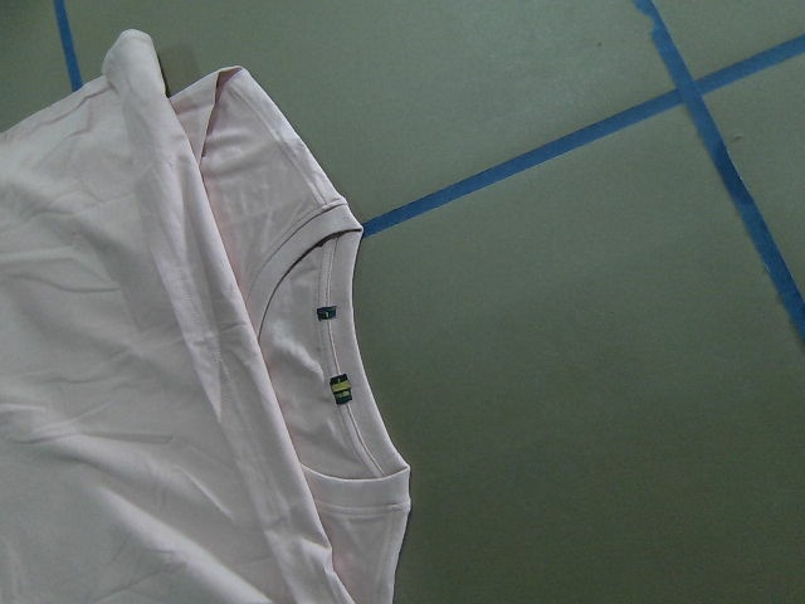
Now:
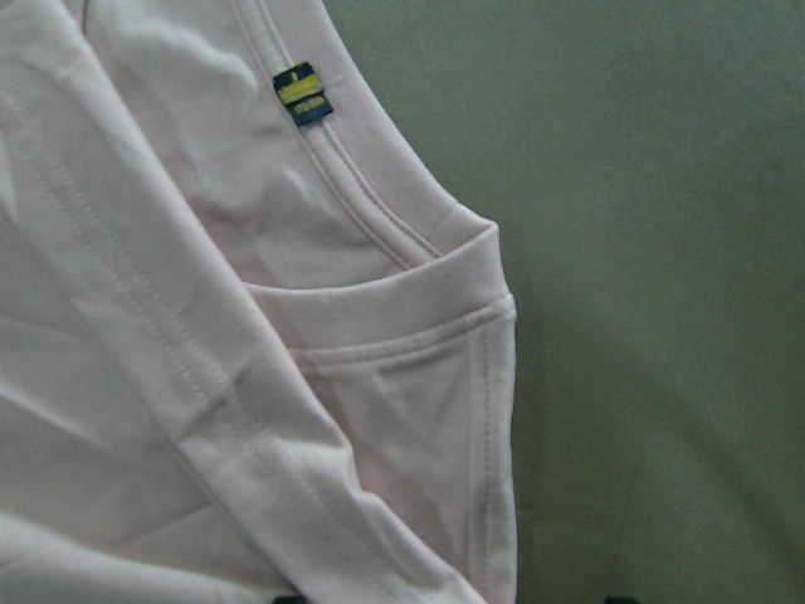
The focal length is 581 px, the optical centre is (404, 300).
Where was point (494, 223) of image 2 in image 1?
[409, 466]
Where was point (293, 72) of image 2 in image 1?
[339, 377]
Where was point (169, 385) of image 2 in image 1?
[265, 504]
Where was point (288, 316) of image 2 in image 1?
[318, 485]
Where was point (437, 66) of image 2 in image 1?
[400, 386]
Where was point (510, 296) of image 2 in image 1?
[409, 500]
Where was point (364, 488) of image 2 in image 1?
[333, 568]
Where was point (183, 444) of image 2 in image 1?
[265, 532]
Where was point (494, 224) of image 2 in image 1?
[409, 466]
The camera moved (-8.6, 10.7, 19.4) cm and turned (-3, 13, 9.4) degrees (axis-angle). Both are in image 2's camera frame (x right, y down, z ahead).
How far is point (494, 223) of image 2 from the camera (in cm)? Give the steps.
Match in image 1: (409, 466)
Lens distortion: small
With the camera's turn undone = (409, 466) rotated by (3, -13, -9.4) degrees = (302, 444)
Disparity in y = 444 − 223 = 221 px
Pixels from centre = 444 − 300 = 144 px
Depth = (focal length × move down − pixels from centre × move ahead) ÷ disparity = (581 × 10.7 − 144 × 19.4) ÷ 221 = (6216.7 − 2793.6) ÷ 221 = 3423.1 ÷ 221 = 15.5 cm
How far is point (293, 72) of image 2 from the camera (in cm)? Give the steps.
Match in image 1: (339, 377)
Lens distortion: small
With the camera's turn undone = (339, 377) rotated by (3, -13, -9.4) degrees = (213, 370)
Disparity in y = 370 − 72 = 298 px
Pixels from centre = 370 − 300 = 70 px
Depth = (focal length × move down − pixels from centre × move ahead) ÷ disparity = (581 × 10.7 − 70 × 19.4) ÷ 298 = (6216.7 − 1358) ÷ 298 = 4858.7 ÷ 298 = 16.3 cm
